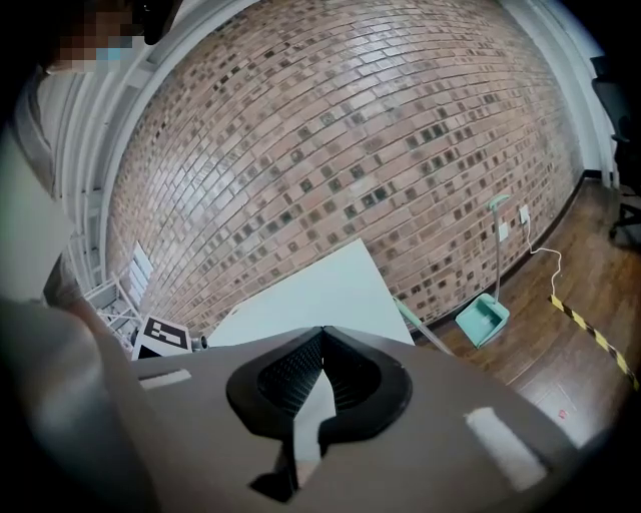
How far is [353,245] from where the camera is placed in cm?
55.5

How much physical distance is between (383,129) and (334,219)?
40.0 centimetres

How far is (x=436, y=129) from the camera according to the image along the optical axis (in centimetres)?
41.7

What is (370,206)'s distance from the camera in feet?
1.827

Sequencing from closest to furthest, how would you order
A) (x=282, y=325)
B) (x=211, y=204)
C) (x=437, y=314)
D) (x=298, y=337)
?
(x=298, y=337) → (x=282, y=325) → (x=211, y=204) → (x=437, y=314)

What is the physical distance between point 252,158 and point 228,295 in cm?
72.5

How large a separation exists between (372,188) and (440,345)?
21.61 inches

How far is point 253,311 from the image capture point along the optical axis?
564 mm

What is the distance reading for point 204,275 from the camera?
0.752 metres

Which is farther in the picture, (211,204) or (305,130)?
(211,204)

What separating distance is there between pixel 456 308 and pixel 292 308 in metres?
0.900

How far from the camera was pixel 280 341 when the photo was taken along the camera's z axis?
3.14 inches

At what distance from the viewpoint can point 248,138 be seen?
49.8 cm

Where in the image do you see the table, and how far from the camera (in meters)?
[309, 296], 0.418 meters

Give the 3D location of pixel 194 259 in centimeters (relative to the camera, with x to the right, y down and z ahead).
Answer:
(-74.3, 3.5, 72.3)

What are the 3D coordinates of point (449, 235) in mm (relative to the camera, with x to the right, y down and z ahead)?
(558, -75, 556)

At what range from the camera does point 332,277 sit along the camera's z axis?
441mm

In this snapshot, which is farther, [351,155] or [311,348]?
[351,155]
